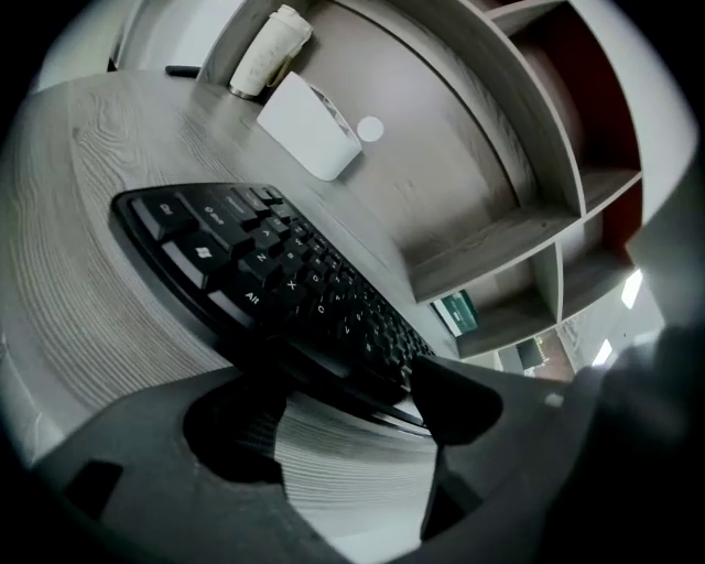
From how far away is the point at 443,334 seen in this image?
35.8 centimetres

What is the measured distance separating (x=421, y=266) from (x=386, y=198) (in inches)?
6.70

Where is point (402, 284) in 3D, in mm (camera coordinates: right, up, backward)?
(91, -9, -299)

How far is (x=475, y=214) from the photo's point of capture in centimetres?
28.8

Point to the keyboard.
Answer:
(277, 286)

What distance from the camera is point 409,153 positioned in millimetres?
260

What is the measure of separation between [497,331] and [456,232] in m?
0.29

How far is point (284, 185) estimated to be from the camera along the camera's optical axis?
181 millimetres

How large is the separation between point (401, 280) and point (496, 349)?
0.33m

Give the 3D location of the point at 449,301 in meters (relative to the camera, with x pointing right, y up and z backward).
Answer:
(0.214, -0.048, -0.336)

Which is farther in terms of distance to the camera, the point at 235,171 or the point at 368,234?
the point at 368,234

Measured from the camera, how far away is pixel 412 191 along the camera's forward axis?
0.989 feet

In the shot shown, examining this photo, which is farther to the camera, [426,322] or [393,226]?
[393,226]

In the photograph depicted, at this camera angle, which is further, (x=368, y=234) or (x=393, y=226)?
(x=393, y=226)

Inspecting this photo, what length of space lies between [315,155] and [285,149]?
54mm

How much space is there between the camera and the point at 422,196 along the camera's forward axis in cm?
30.2

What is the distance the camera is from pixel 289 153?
0.22m

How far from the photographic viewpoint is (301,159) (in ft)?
0.74
